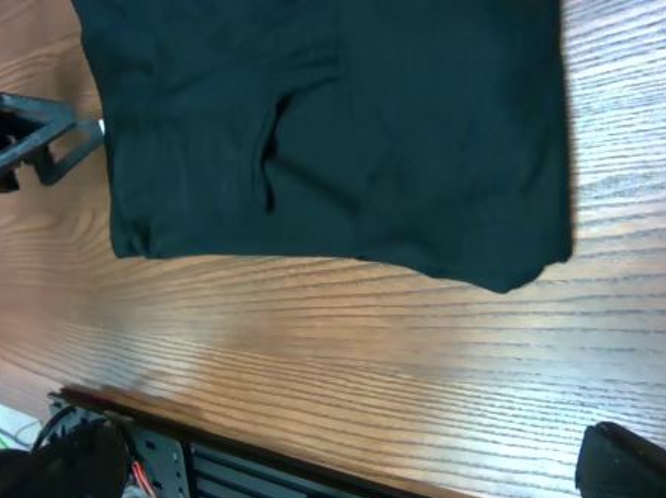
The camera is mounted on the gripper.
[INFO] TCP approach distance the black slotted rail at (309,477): 7.6 inches
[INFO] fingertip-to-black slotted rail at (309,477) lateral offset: 1.3 inches to the left
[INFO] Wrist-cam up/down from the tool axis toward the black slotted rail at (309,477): down
